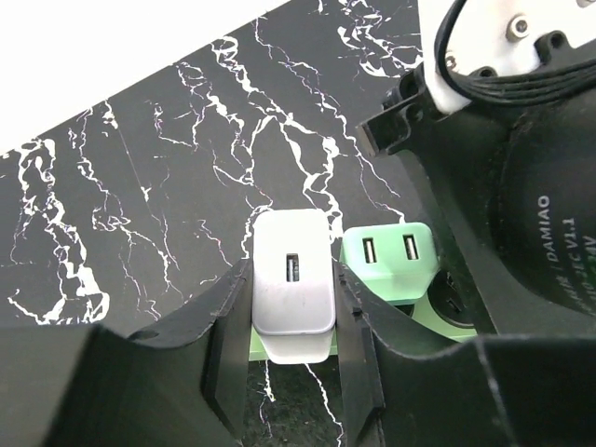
**Question:** Camera-to-pixel (249, 49) range? In centimeters, please. Use a full sentence.
**Answer:** From the viewpoint of this photo, pixel (249, 49) is 35.7cm away.

**Question:** What is the distance between the camera and pixel (366, 61)? In centimeters, please. Use a full sentence.
**Answer:** The camera sees pixel (366, 61) at a depth of 32.6cm.

**Question:** Identify the one closer to the camera: pixel (419, 205) or pixel (115, 427). Use a full sentence.
**Answer:** Comparing pixel (419, 205) and pixel (115, 427), the smaller distance from the camera belongs to pixel (115, 427).

